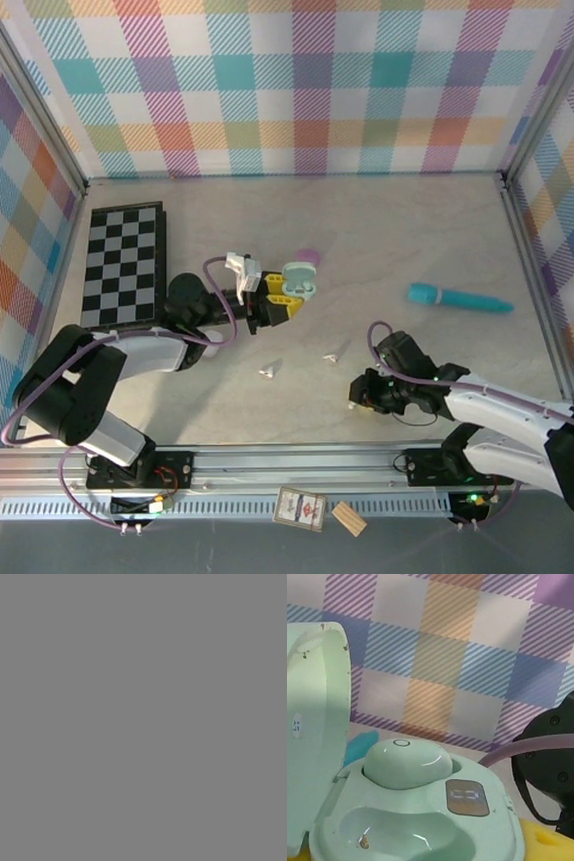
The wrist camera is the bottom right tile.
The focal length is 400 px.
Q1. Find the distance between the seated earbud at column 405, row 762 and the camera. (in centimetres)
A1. 8.6 cm

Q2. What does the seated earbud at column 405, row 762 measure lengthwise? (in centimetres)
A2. 2.0 cm

